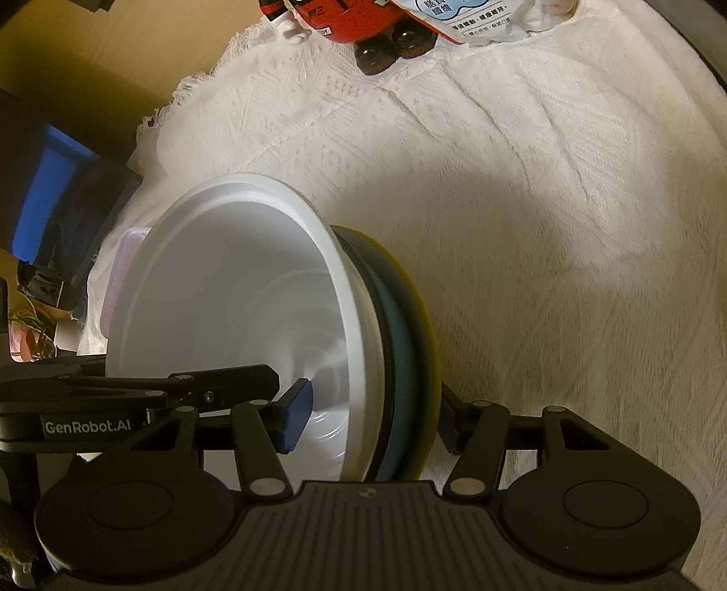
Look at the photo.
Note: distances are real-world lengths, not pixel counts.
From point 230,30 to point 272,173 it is 23.7 cm.
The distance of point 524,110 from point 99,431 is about 27.6 cm.
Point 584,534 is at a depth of 3.7 cm.
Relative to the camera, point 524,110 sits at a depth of 18.0 cm.
